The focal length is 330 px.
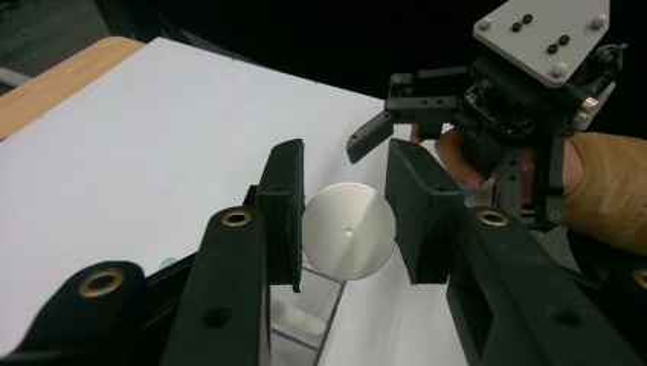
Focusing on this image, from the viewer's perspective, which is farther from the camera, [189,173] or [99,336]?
[189,173]

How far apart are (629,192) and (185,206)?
1.229 feet

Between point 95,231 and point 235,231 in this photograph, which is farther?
point 95,231

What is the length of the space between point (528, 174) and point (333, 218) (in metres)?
0.172

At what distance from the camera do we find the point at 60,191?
12.18 inches

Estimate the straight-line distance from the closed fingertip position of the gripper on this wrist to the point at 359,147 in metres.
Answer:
0.125

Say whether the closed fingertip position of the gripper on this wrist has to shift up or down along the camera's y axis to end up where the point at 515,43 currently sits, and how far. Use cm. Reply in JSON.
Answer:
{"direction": "up", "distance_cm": 7.2}

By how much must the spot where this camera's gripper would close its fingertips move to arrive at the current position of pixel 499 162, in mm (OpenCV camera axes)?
(100, -15, 94)

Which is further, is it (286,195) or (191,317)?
(286,195)

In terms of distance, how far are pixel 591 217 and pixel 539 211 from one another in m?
0.128

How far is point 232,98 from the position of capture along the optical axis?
0.411 meters

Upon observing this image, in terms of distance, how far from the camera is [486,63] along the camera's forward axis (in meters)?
0.185

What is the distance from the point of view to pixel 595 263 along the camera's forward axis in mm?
308

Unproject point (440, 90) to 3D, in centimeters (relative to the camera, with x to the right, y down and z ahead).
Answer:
(8.1, -6.5, 23.0)

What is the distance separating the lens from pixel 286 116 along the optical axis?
39.6 centimetres

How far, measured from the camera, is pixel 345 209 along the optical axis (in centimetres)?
9.4

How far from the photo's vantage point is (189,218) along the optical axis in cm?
30.1

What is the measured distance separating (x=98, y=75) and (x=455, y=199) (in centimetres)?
52.4

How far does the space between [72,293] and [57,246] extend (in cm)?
28.6

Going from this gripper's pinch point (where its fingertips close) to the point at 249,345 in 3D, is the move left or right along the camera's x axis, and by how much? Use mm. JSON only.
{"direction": "left", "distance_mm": 20}

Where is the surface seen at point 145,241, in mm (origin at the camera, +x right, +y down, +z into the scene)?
(-153, 50, 284)

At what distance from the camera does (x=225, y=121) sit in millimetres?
384

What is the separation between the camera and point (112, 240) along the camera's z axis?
0.925 feet

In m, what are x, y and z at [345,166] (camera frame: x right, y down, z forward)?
(0.023, -0.018, 0.353)

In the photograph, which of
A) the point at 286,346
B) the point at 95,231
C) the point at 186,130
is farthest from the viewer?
the point at 186,130

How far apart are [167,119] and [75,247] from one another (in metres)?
0.167

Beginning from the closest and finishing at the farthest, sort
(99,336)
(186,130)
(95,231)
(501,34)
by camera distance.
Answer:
(99,336) < (501,34) < (95,231) < (186,130)
